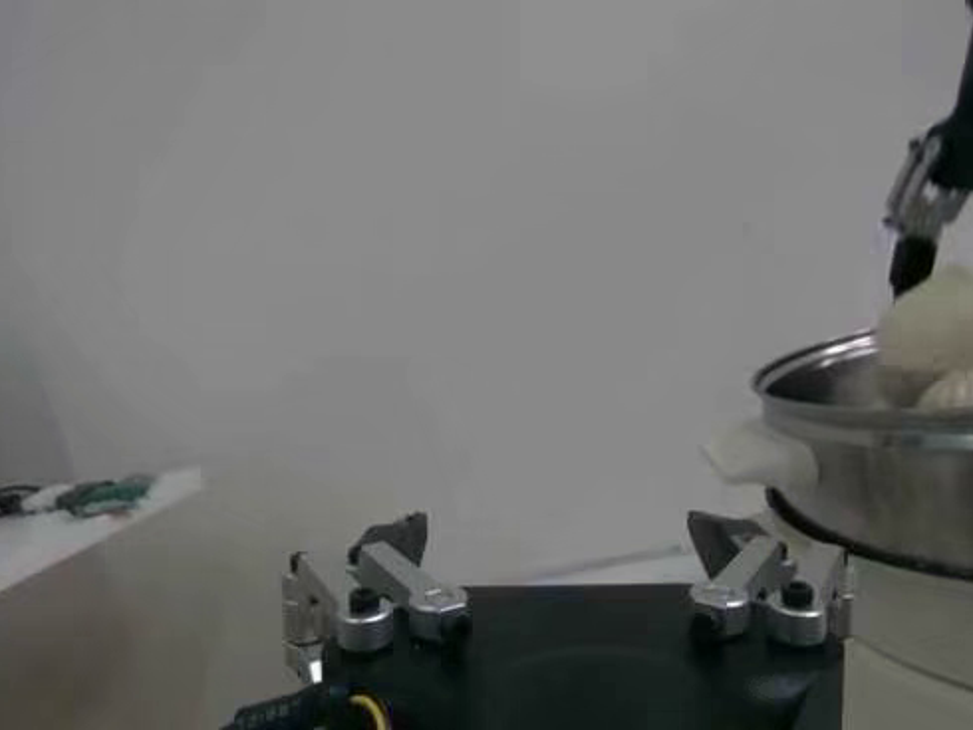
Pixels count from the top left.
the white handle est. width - 5.6 cm
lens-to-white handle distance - 33.9 cm
